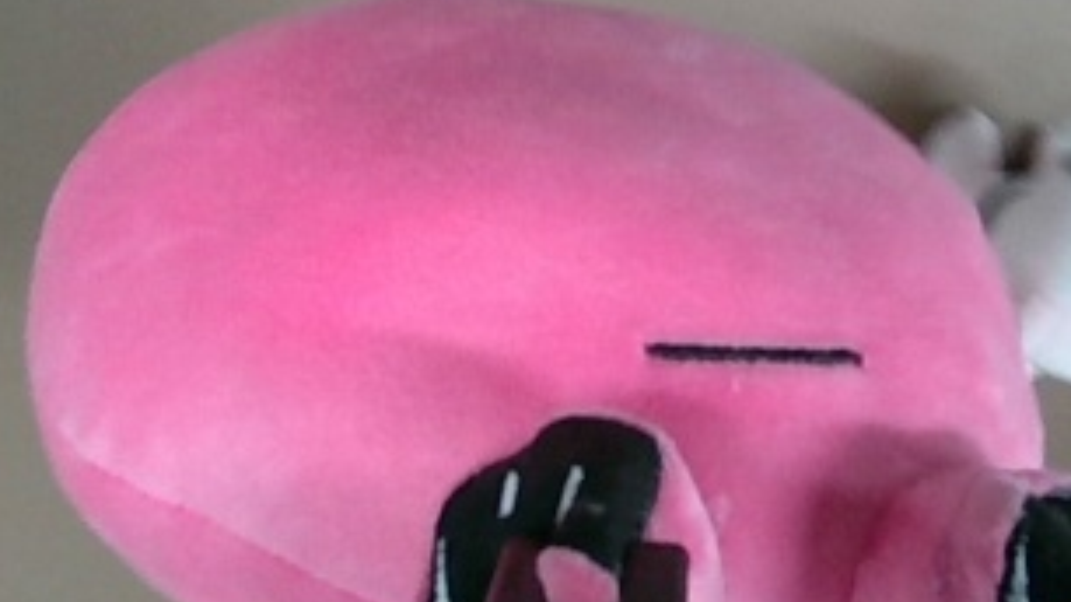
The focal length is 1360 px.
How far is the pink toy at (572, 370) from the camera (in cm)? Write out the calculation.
Physical size: about 14.8 cm
Opposite edges: (36, 267), (1039, 461)
Size in pixels = sqrt((1039 - 36)^2 + (461 - 267)^2) = 1022 px
Distance from the camera = focal length * physical size / size in pixels = 1360 * 14.8 / 1022 = 19.7 cm
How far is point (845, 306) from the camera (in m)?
0.199
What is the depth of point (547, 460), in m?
0.167
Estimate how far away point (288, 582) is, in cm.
17.9
